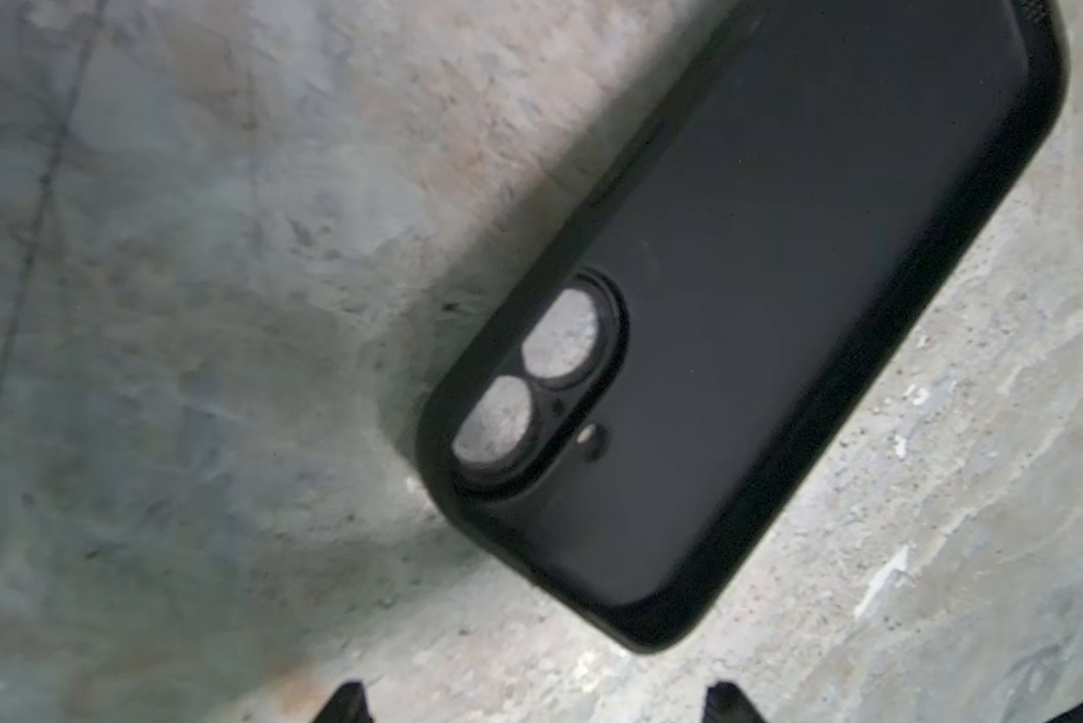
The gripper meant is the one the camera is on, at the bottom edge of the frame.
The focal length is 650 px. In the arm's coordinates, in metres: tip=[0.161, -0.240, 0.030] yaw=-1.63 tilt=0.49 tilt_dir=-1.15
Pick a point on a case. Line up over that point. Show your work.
Case: pixel (752, 230)
Spot straight below the gripper: (466, 613)
Error right in the picture ≈ 0.057 m
Error up in the picture ≈ 0.063 m
Picture right, in the arm's axes = (cos(yaw), sin(yaw)) = (cos(-1.63), sin(-1.63)) = (-0.059, -0.998)
Picture up, in the arm's axes = (-sin(yaw), cos(yaw)) = (0.998, -0.059)
Move = error right × picture right + error up × picture up = 0.057 × (-0.059, -0.998) + 0.063 × (0.998, -0.059) = (0.060, -0.061) m
Target = tip + move = (0.161, -0.240) + (0.060, -0.061) = (0.221, -0.301) m
Length of the move = √(0.060² + (-0.061)²) = 0.086 m
Already lined up (within 0.02 m)? 0.086 ≥ 0.02, so no
